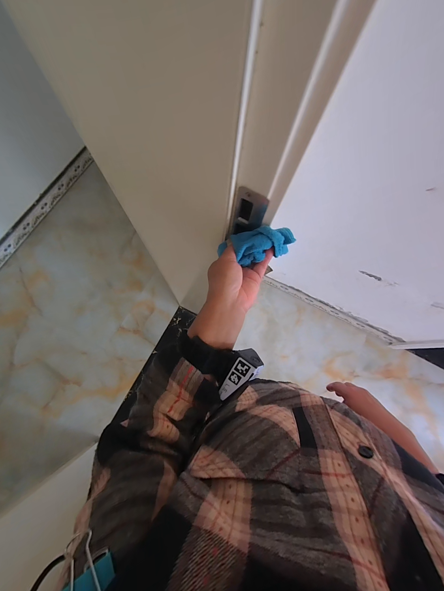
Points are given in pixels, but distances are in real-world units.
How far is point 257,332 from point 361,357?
2.085 feet

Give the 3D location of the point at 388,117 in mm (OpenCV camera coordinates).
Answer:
(461, -493, 622)

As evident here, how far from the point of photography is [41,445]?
111.5cm

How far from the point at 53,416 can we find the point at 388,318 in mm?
1776

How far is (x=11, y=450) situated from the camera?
1.118 m

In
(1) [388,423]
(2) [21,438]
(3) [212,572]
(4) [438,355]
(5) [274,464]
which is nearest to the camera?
(3) [212,572]

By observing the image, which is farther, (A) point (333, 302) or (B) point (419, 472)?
(A) point (333, 302)

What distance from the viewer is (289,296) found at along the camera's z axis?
1.397m

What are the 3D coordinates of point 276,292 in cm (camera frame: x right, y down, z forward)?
(34.1, -1.6, 139.8)

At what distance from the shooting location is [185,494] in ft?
0.509

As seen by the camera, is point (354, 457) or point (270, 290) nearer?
point (354, 457)

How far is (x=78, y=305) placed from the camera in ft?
4.254

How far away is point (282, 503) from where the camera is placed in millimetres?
170

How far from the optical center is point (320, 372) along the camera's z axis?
1287 millimetres

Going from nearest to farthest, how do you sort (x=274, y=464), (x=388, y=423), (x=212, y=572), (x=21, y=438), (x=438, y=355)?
(x=212, y=572) → (x=274, y=464) → (x=388, y=423) → (x=21, y=438) → (x=438, y=355)

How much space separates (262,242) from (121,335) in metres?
1.204

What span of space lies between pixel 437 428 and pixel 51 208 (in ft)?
9.176

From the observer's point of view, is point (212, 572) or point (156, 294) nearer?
point (212, 572)

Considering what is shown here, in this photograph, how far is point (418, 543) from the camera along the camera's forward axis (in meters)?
0.149

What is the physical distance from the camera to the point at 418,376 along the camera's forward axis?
1.372m

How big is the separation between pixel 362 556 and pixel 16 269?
1.831m

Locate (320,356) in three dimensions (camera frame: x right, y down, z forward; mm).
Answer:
(574, 352, 1304)

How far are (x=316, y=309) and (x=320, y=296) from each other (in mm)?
187
